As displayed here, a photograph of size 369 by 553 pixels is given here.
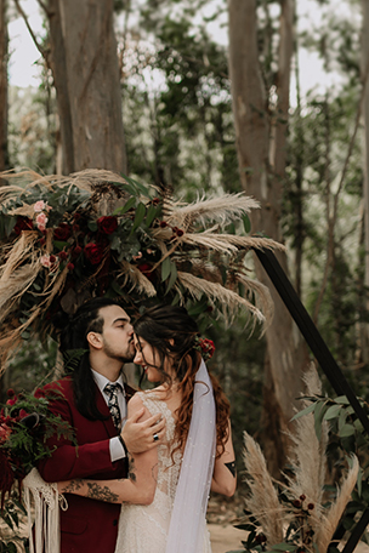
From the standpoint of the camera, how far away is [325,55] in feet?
58.3

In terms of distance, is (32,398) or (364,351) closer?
(32,398)

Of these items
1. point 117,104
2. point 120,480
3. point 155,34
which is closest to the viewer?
point 120,480

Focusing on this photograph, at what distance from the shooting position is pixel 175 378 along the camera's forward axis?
3169 mm

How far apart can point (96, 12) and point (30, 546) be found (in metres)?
3.06

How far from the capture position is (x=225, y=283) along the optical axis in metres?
3.88

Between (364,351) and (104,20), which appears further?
(364,351)

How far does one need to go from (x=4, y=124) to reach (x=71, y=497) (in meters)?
6.57

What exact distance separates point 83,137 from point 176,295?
5.15 feet

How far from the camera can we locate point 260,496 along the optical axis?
3.56 m

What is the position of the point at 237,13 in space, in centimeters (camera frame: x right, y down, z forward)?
(46, -228, 886)

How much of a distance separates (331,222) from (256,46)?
1735mm

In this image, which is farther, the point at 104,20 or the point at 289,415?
the point at 289,415

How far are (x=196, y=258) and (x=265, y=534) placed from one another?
1057mm

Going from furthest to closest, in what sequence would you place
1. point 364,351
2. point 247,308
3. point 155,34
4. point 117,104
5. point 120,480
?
point 155,34
point 364,351
point 117,104
point 247,308
point 120,480

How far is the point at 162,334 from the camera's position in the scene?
10.4 feet

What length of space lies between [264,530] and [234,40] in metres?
5.97

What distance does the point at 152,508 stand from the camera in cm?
314

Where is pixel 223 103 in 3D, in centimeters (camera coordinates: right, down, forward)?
(50, -221, 1294)

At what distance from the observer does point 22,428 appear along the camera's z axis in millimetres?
3080

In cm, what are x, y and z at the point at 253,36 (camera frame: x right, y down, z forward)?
(59, -207, 880)

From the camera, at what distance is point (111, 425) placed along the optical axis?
3.28 metres

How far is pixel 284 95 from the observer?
30.4 ft
